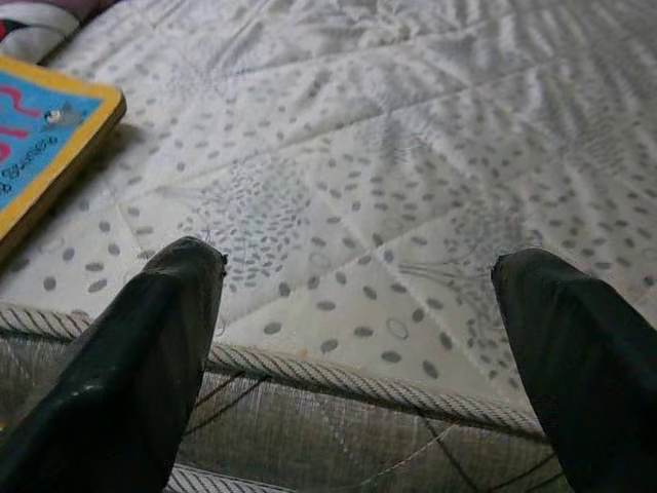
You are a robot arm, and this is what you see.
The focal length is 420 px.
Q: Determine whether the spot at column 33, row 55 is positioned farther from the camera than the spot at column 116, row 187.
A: Yes
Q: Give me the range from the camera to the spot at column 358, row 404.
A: About 176 millimeters
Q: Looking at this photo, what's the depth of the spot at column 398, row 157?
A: About 283 millimeters
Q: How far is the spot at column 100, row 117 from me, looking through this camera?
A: About 240 millimeters
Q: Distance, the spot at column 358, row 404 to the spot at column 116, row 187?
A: About 176 millimeters
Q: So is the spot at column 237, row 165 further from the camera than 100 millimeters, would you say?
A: Yes
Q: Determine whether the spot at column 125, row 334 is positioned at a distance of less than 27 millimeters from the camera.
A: No
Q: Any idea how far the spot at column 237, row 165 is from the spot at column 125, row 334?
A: About 210 millimeters
